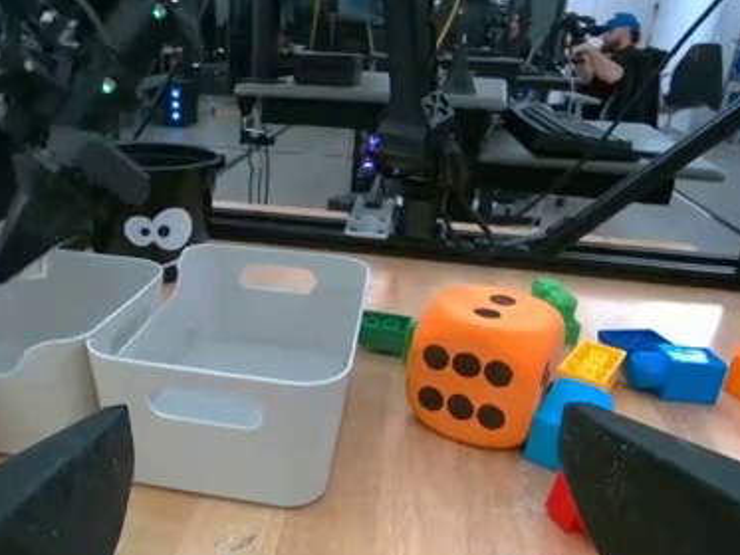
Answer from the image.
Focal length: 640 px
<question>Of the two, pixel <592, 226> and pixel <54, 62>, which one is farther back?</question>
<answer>pixel <592, 226></answer>
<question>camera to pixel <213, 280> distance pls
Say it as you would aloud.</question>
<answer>forty-eight centimetres</answer>
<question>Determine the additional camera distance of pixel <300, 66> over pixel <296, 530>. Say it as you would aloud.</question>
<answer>eighty-two centimetres</answer>
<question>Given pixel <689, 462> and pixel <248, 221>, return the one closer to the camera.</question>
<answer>pixel <689, 462></answer>
